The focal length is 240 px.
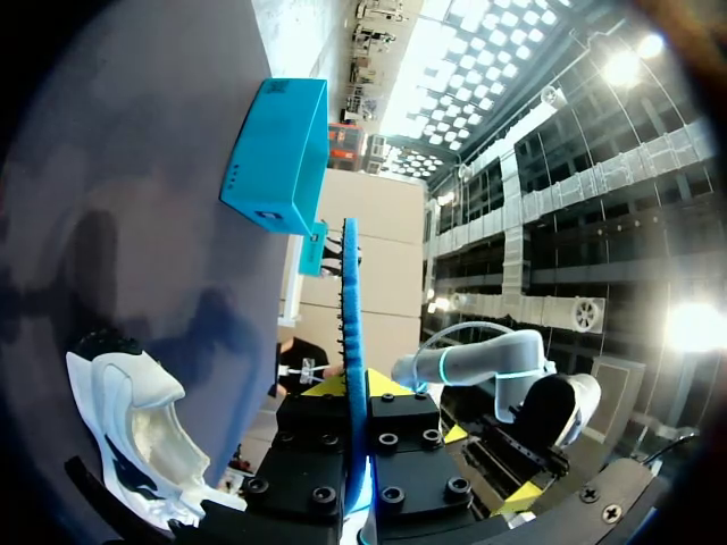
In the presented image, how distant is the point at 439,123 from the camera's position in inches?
228.76

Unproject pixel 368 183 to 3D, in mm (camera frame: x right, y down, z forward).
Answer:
(84, -1110, 2651)

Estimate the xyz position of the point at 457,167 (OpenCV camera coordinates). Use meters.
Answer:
(3.216, -3.729, 7.001)

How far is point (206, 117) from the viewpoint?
23.6cm

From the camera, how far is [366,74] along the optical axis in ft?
15.53

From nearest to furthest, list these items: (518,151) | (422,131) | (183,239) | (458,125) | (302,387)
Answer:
(183,239) → (302,387) → (518,151) → (458,125) → (422,131)

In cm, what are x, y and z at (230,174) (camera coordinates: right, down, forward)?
(-23.6, -18.8, 35.6)

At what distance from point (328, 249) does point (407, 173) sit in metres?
6.99

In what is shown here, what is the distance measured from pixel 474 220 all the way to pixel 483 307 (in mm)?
2367

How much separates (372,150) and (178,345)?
442.4cm

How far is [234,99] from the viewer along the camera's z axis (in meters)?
0.29

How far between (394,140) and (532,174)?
13.896 feet

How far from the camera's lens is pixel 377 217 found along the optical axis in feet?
8.43

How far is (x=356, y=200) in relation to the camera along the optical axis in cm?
258.2

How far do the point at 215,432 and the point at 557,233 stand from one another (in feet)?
18.48

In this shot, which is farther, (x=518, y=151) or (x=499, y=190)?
(x=499, y=190)

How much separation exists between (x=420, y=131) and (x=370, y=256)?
19.764ft

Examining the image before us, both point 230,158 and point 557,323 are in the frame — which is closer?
point 230,158

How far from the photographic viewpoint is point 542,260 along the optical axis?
13.385ft

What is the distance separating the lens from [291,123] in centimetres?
36.4

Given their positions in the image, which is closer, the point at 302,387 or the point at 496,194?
the point at 302,387

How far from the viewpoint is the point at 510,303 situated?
177.44 inches

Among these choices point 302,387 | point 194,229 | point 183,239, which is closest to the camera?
point 183,239
